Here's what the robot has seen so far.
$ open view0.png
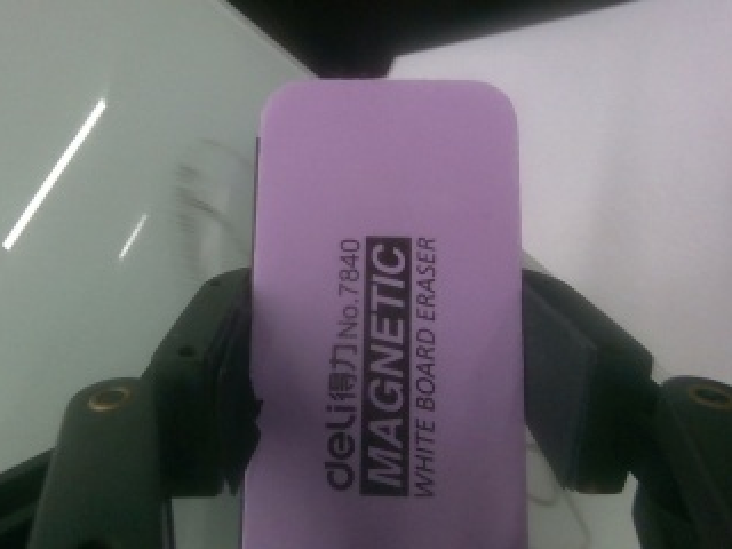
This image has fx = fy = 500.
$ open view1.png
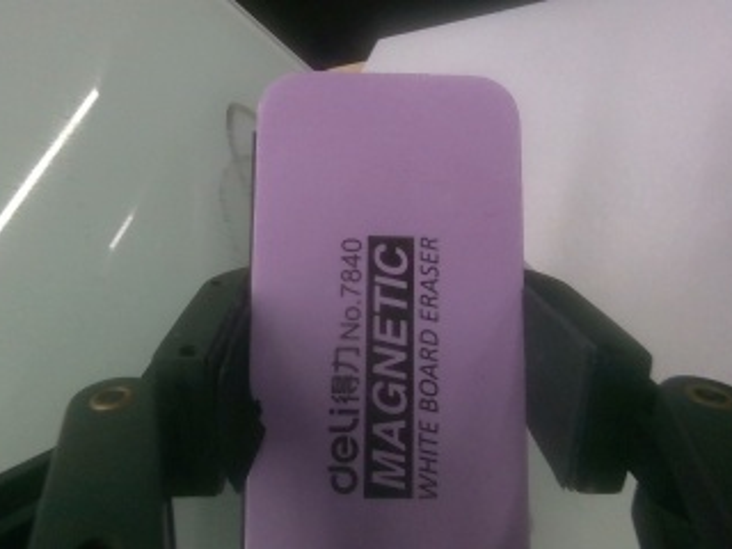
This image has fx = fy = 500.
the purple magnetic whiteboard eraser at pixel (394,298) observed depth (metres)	0.08
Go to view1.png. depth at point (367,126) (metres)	0.09
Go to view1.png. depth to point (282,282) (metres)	0.08
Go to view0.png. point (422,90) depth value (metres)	0.09
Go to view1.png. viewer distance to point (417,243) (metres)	0.08
